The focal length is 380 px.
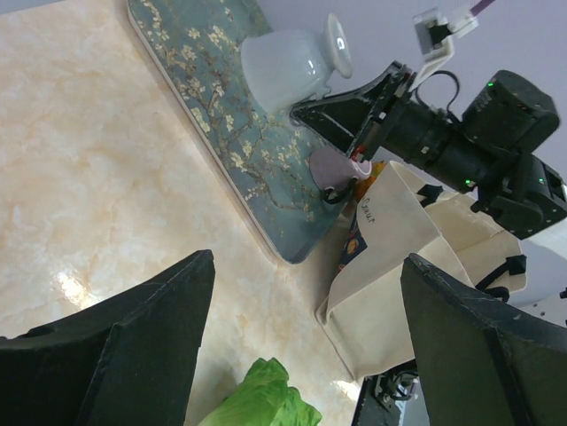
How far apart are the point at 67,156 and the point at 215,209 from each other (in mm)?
188

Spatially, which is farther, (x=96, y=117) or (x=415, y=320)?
(x=96, y=117)

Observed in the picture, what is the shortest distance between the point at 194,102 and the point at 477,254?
57.7 centimetres

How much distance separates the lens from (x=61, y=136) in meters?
0.404

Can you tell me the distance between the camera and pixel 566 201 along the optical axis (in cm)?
37.9

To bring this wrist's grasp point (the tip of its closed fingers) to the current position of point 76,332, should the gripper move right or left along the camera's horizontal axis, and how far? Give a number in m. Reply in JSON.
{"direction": "left", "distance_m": 0.047}

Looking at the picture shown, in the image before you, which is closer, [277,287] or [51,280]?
[51,280]

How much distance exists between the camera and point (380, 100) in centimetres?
37.1

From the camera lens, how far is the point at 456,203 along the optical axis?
0.684 meters

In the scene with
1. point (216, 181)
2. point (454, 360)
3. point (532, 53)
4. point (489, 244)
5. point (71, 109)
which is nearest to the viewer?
point (454, 360)

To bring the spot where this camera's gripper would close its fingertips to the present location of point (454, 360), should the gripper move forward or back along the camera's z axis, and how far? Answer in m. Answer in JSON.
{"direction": "back", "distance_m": 0.056}

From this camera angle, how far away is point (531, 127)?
0.329 m

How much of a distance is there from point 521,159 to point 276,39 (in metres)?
0.274

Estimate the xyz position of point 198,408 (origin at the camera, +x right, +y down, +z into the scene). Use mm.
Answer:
(-95, 217, 429)

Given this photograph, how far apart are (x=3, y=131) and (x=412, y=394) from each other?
776 millimetres

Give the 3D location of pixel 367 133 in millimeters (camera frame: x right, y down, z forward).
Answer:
(87, -82, 392)

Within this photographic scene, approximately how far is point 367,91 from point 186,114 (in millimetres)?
268

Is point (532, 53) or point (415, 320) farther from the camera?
point (532, 53)

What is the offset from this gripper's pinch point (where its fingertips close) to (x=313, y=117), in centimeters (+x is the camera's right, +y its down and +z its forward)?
(2.5, -12.4, 27.0)

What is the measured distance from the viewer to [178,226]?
476 mm

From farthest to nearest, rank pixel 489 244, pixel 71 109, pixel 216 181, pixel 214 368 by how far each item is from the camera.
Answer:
pixel 489 244
pixel 216 181
pixel 214 368
pixel 71 109

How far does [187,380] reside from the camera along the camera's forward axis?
0.393 ft

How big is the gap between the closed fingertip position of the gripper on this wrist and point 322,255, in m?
0.535

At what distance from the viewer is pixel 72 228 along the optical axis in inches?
15.21

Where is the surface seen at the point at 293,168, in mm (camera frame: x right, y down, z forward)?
(19, -79, 676)

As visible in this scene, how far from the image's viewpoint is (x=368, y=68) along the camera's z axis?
73.1 centimetres

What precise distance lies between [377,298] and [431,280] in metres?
0.483
